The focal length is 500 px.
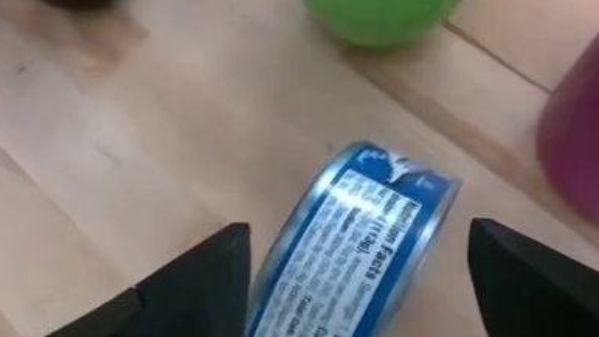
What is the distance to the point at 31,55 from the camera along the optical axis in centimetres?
25.5

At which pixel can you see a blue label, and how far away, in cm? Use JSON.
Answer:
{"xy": [349, 283], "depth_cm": 11.9}

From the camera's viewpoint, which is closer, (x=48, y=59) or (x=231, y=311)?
(x=231, y=311)

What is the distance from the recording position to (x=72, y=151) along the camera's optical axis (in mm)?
235

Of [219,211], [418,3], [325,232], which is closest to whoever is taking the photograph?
[325,232]

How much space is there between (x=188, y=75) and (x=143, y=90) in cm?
2.2

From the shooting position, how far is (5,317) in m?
0.22

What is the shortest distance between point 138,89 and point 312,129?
86 millimetres

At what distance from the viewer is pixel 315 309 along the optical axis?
4.73 inches

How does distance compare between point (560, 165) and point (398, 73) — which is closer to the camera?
point (560, 165)

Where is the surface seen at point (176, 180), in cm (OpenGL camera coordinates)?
(-5.4, -0.5, -22.4)

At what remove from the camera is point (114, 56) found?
0.25 m

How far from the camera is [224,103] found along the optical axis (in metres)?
0.23

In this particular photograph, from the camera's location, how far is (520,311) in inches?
3.28

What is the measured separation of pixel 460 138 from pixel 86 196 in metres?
0.17

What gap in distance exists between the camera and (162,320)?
6.5 cm

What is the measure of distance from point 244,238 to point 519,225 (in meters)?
0.14

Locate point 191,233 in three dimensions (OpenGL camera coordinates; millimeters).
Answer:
(-45, -27, -216)
